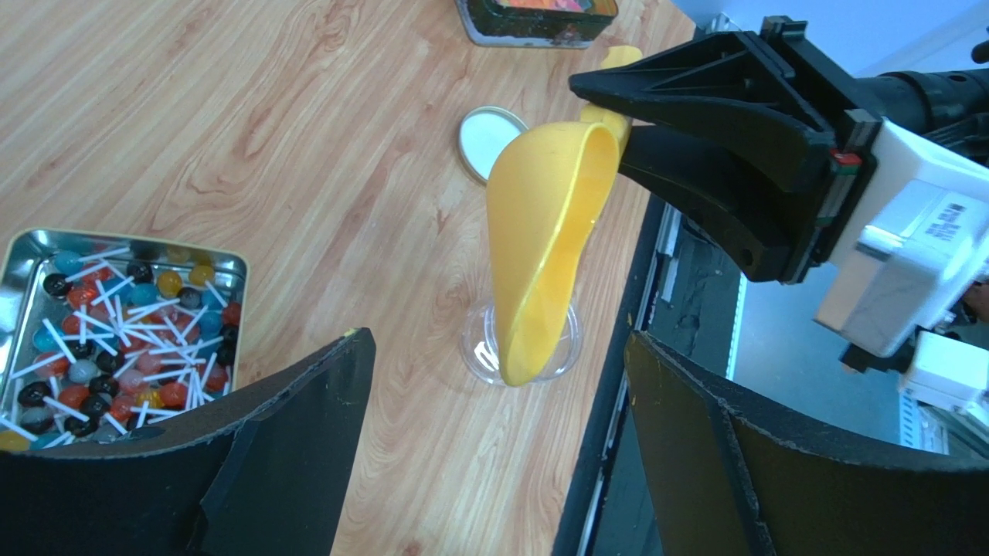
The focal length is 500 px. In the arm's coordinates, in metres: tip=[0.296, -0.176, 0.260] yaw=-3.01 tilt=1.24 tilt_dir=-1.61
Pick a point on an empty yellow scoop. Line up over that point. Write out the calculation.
Empty yellow scoop: at (546, 232)
Going straight down, the gripper lands at: (349, 408)
Error right in the picture ≈ 0.020 m
Error up in the picture ≈ 0.044 m
Picture right, in the arm's axes = (cos(yaw), sin(yaw)) = (cos(-3.01), sin(-3.01)) = (-0.991, -0.131)
Picture up, in the arm's axes = (-sin(yaw), cos(yaw)) = (0.131, -0.991)
Move = error right × picture right + error up × picture up = 0.020 × (-0.991, -0.131) + 0.044 × (0.131, -0.991) = (-0.014, -0.046) m
Target = tip + move = (0.296, -0.176) + (-0.014, -0.046) = (0.282, -0.222) m
Distance to move = √((-0.014)² + (-0.046)²) = 0.048 m
Lined up already (within 0.02 m)? 0.048 ≥ 0.02, so no
